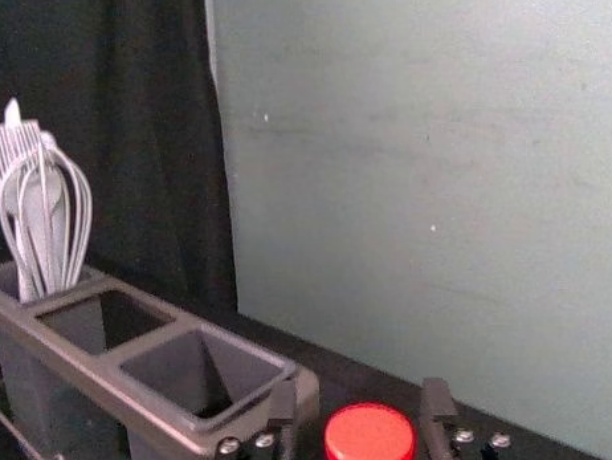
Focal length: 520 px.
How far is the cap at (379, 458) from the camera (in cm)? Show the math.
Actual size ≈ 2.8 cm
Endpoints: (325, 458), (415, 458)
Size in pixels = 415 - 325 = 90 px
Depth = focal length * actual size / size in pixels = 520 * 2.8 / 90 = 16.2 cm
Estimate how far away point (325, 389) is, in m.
0.47
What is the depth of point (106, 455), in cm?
33.3
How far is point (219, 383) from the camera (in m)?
0.25
